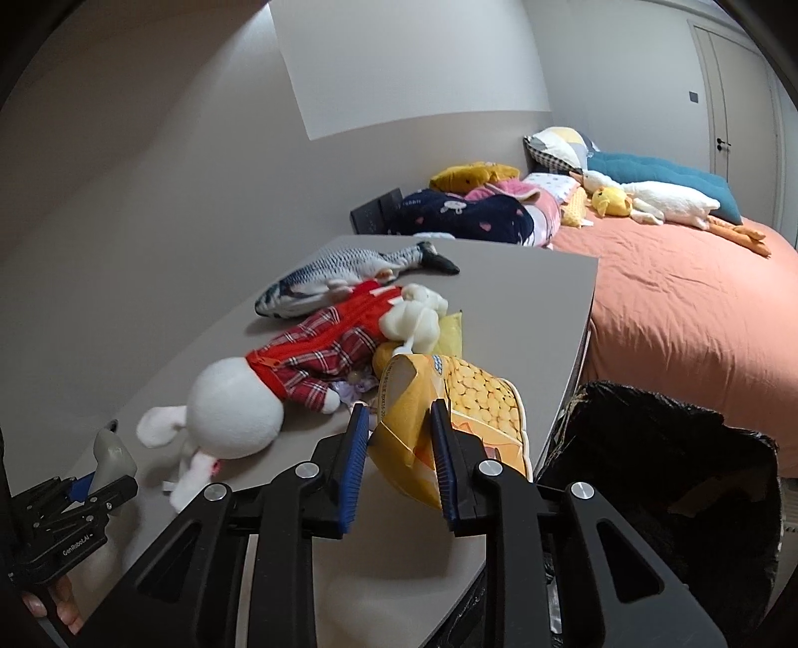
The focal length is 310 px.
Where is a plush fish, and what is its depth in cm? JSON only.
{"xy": [322, 282], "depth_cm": 35.1}
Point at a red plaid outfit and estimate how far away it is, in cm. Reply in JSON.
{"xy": [339, 338], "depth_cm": 26.8}
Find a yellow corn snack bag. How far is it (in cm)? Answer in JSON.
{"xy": [486, 408], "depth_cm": 14.7}
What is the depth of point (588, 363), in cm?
70.7
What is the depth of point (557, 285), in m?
0.309
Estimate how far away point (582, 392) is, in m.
0.288
